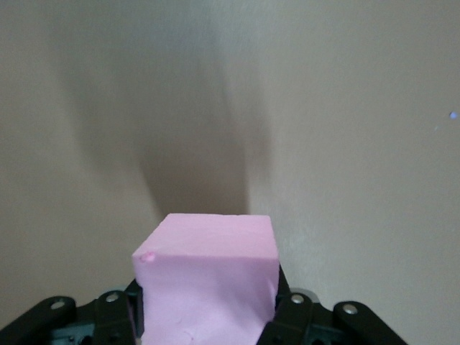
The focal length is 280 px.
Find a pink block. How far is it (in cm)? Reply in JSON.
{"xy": [206, 269], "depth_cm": 11.5}
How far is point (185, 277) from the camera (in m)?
0.117
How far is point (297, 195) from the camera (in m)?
0.221
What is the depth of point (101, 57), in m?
0.201
